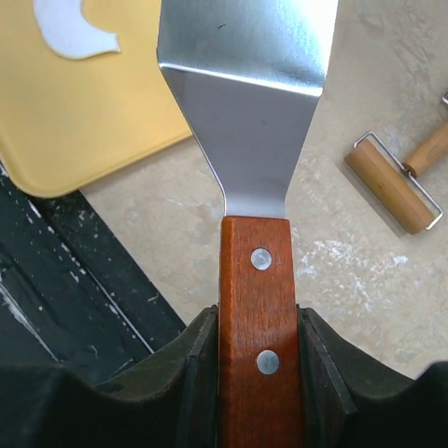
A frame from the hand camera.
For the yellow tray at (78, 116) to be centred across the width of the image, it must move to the right.
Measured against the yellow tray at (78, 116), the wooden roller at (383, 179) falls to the right in the image.
